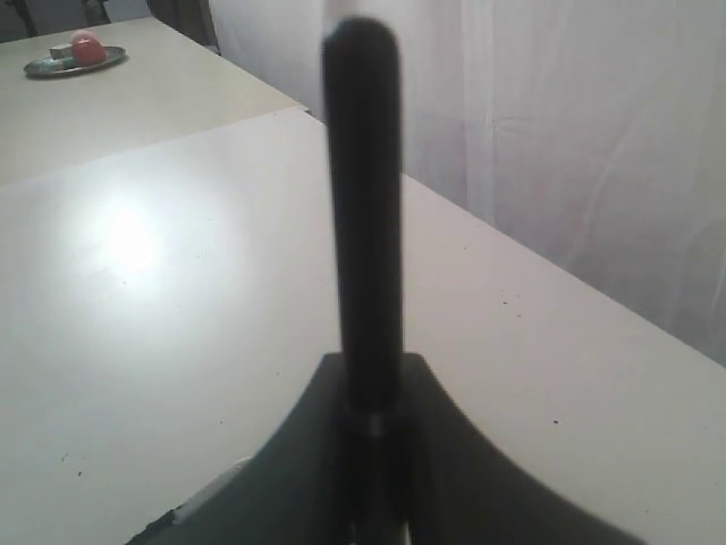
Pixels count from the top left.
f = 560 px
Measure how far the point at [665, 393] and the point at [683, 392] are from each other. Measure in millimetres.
13 mm.

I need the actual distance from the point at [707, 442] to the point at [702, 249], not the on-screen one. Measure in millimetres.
211 mm.

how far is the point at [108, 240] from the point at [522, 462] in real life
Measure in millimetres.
544 mm.

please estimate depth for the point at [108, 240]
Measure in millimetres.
688 mm.

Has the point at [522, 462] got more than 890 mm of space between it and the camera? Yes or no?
No.

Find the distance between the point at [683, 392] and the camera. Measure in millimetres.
410 mm.

